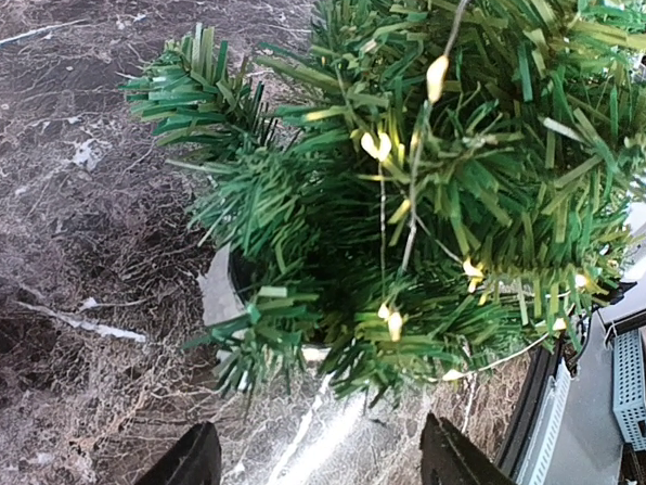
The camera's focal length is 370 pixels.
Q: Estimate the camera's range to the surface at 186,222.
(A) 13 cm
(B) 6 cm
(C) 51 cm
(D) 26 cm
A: (D) 26 cm
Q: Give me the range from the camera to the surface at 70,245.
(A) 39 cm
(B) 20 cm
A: (B) 20 cm
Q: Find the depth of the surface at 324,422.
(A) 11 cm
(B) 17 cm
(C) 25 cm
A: (C) 25 cm
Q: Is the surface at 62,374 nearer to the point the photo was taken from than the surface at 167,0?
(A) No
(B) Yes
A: (B) Yes
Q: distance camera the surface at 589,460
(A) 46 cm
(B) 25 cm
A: (A) 46 cm
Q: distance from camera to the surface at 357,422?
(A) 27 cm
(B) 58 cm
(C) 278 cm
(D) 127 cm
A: (A) 27 cm
